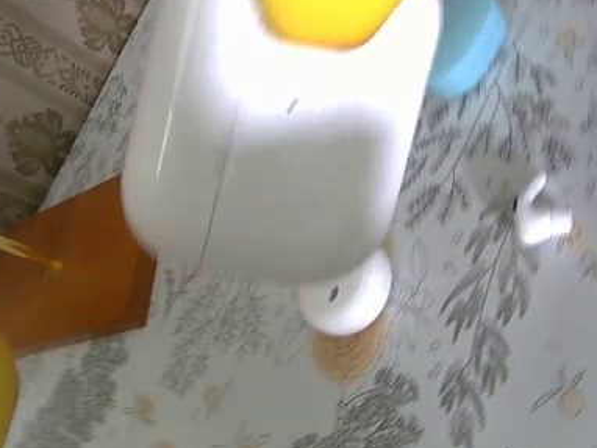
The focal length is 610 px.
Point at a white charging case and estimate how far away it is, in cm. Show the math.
Position in the image: (271, 144)
Endpoints: (145, 68), (412, 136)
Apparent size = sqrt((412 - 145)**2 + (136 - 68)**2) = 276 px
Real size ~ 4.1 cm
Distance from the camera = focal length * real size / apparent size = 610 * 4.1 / 276 = 9.1 cm
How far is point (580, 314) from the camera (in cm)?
22.4
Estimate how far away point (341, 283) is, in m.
0.28
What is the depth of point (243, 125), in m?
0.09
